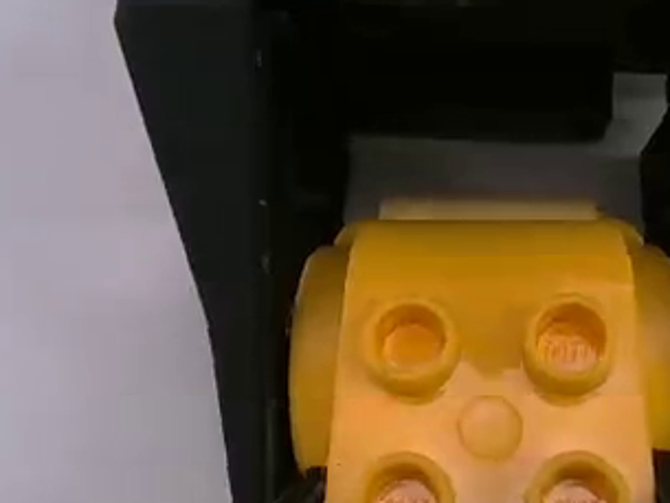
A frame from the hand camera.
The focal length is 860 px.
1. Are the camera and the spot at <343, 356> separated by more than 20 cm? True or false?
false
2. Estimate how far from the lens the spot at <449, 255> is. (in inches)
Its depth is about 3.8 in.
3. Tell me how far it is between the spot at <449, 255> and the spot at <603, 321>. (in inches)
I get 0.7 in.
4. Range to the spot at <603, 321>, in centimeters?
The camera is 8.8 cm from the spot at <603, 321>.
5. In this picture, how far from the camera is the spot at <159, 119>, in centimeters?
Maybe 11.4 cm.
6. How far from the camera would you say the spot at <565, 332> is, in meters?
0.089 m or so.
